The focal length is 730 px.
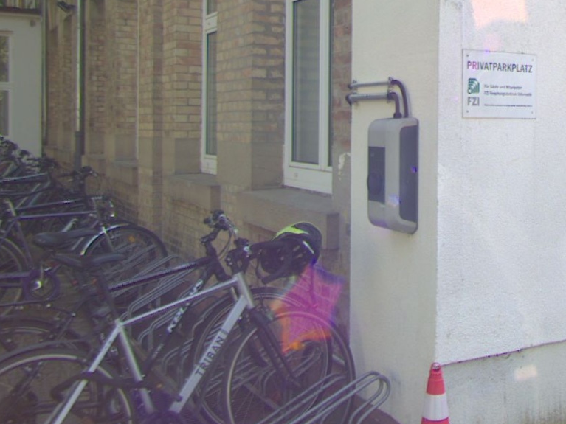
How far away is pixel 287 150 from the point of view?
532 cm

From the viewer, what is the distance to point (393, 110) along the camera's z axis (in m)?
3.13

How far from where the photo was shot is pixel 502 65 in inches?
120

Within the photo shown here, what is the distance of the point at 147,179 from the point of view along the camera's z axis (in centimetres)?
773

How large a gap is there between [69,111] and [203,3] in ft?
18.4

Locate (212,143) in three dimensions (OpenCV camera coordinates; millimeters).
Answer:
(-547, -534, 5998)

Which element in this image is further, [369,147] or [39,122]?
[39,122]

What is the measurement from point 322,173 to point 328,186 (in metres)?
0.19

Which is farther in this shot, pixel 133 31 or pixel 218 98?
pixel 133 31

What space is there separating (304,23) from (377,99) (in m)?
2.29

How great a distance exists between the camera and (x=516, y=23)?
3062 mm

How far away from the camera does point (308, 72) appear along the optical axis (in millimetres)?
5294

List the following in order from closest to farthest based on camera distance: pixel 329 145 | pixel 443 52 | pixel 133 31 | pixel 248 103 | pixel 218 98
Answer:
pixel 443 52 → pixel 329 145 → pixel 248 103 → pixel 218 98 → pixel 133 31

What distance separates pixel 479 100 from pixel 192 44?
4.73 m

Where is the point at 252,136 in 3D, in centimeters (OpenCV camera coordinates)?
(-21, -53, 540)

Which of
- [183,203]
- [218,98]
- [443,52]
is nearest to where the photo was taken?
[443,52]

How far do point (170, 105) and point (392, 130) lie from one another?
4488mm

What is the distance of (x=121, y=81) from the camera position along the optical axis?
390 inches

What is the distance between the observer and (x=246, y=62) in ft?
17.4

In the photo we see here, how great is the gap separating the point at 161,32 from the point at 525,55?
16.1ft

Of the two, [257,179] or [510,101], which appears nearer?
[510,101]

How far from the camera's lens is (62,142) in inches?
565

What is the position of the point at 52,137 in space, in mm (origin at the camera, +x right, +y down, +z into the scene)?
(-4292, -1410, 14966)
